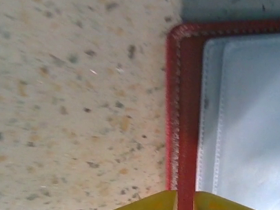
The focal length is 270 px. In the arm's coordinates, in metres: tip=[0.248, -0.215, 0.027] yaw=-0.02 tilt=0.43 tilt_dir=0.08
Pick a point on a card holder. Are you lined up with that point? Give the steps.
Card holder: pixel (271, 121)
Where the gripper would land: (171, 183)
Error right in the picture ≈ 0.041 m
Error up in the picture ≈ 0.021 m
Picture right, in the arm's axes = (cos(yaw), sin(yaw)) = (cos(-0.02), sin(-0.02)) = (1.000, -0.020)
Picture up, in the arm's axes = (-sin(yaw), cos(yaw)) = (0.020, 1.000)
Move = error right × picture right + error up × picture up = 0.041 × (1.000, -0.020) + 0.021 × (0.020, 1.000) = (0.041, 0.020) m
Target = tip + move = (0.248, -0.215) + (0.041, 0.020) = (0.289, -0.195) m
Length of the move = √(0.041² + 0.020²) = 0.046 m
Lined up (within 0.02 m)? 0.046 ≥ 0.02, so no
